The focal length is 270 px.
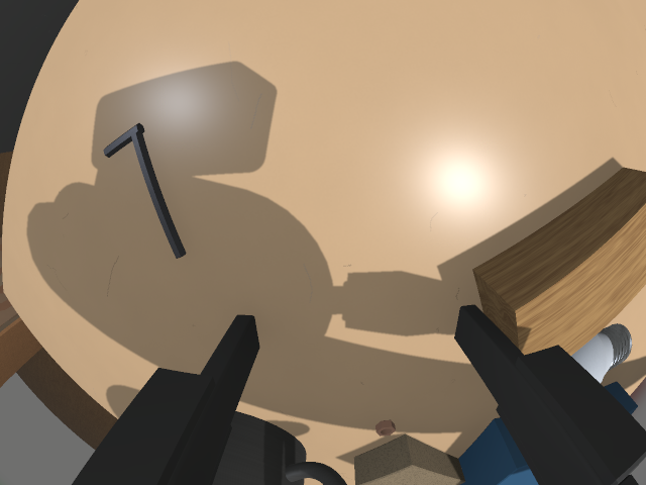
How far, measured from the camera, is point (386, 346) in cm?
10.6

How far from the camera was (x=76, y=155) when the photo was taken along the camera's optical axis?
0.270ft

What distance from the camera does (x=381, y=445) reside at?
0.13 m

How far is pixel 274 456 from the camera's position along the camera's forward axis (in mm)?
109

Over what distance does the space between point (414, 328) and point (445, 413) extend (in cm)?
7.4

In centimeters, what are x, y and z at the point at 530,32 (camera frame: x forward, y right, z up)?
(6.1, 8.3, 8.4)

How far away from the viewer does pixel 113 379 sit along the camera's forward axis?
0.421 ft

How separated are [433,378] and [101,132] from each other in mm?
187

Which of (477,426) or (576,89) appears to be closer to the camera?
(576,89)

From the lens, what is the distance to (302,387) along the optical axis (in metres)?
0.12

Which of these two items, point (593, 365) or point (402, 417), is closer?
point (593, 365)

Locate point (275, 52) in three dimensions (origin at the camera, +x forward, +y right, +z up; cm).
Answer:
(7.2, -1.6, 6.2)

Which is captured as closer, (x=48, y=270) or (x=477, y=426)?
(x=48, y=270)

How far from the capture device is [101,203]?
0.09 meters

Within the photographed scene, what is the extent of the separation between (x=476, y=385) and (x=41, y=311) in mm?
291

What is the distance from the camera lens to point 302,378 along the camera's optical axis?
0.372ft

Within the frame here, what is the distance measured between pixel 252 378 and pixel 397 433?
9.3cm
